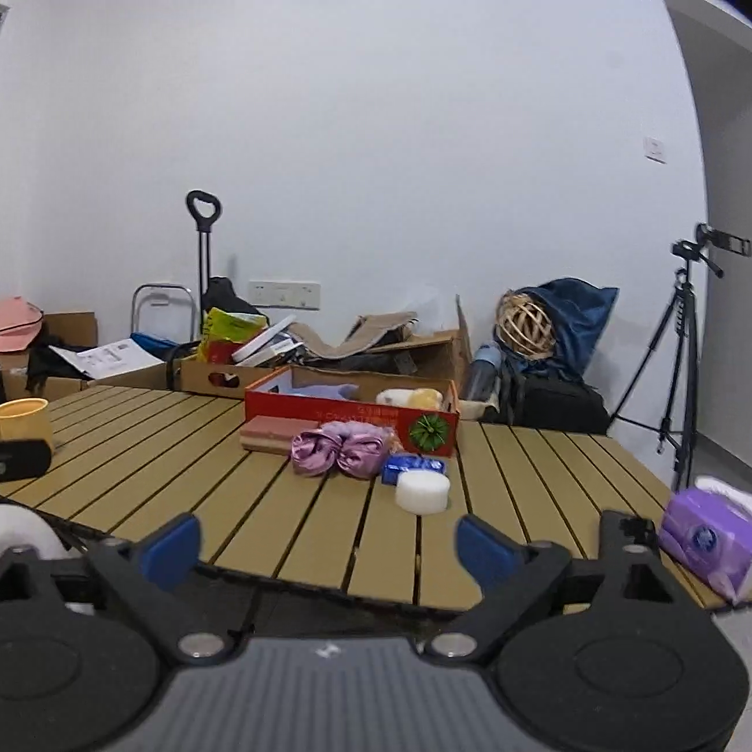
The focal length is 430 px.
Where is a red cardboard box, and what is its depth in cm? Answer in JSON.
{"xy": [426, 432], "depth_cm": 61.6}
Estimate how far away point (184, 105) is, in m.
1.29
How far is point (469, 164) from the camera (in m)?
1.16
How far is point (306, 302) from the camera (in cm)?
141.3
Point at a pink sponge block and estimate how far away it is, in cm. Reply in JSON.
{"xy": [262, 434], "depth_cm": 60.4}
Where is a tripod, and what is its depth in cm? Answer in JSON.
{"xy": [682, 303], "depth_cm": 86.1}
